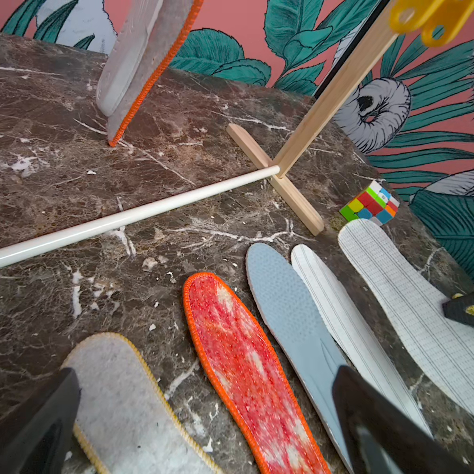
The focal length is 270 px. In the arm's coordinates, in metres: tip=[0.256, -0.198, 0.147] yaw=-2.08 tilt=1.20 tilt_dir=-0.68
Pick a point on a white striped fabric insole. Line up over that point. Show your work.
White striped fabric insole: pixel (463, 359)
Where the gripper would land: (132, 421)
Error right in the picture ≈ 0.279 m
Error up in the picture ≈ 0.047 m
Picture right, in the arm's axes = (cos(yaw), sin(yaw)) = (cos(-2.08), sin(-2.08)) = (-0.487, -0.873)
Picture up, in the arm's axes = (-sin(yaw), cos(yaw)) = (0.873, -0.487)
Move = error right · picture right + error up · picture up = 0.279 · (-0.487, -0.873) + 0.047 · (0.873, -0.487) = (-0.095, -0.266) m
New position = tip + move = (0.256, -0.198) + (-0.095, -0.266) = (0.161, -0.464) m
Length of the move = √((-0.095)² + (-0.266)²) = 0.282 m
Lined up before the move (within 0.02 m)? 0.282 ≥ 0.02, so no
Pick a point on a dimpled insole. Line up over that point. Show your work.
Dimpled insole: pixel (284, 301)
Where the gripper would land: (132, 421)
Error right in the picture ≈ 0.154 m
Error up in the picture ≈ 0.112 m
Picture right, in the arm's axes = (cos(yaw), sin(yaw)) = (cos(-2.08), sin(-2.08)) = (-0.487, -0.873)
Picture up, in the arm's axes = (-sin(yaw), cos(yaw)) = (0.873, -0.487)
Move = error right · picture right + error up · picture up = 0.154 · (-0.487, -0.873) + 0.112 · (0.873, -0.487) = (0.023, -0.189) m
New position = tip + move = (0.256, -0.198) + (0.023, -0.189) = (0.279, -0.387) m
Length of the move = √(0.023² + (-0.189)²) = 0.190 m
Lined up before the move (within 0.02 m)? 0.190 ≥ 0.02, so no
